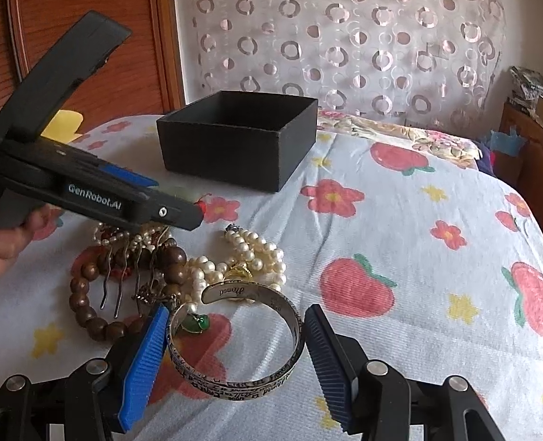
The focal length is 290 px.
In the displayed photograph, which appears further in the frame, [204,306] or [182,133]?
[182,133]

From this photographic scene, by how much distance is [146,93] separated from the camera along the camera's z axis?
1.147 metres

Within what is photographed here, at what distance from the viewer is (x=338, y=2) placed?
1.508 meters

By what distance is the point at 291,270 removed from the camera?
18.3cm

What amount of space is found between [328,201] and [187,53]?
233.5 cm

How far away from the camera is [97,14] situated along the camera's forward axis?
0.100m

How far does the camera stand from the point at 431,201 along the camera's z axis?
0.833ft

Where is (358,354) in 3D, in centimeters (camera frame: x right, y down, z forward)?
(2.9, 4.1, 8.2)

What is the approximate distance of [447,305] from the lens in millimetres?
159

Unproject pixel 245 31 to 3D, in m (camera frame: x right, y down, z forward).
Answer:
(-0.147, -1.395, 1.813)

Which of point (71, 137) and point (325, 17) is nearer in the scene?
point (71, 137)

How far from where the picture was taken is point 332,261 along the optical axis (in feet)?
0.623

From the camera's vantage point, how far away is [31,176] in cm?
9.5

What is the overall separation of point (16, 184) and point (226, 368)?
0.441 ft

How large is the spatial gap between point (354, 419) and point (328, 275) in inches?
4.75

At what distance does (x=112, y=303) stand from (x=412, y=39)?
2.129m

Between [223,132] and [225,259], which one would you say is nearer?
[225,259]
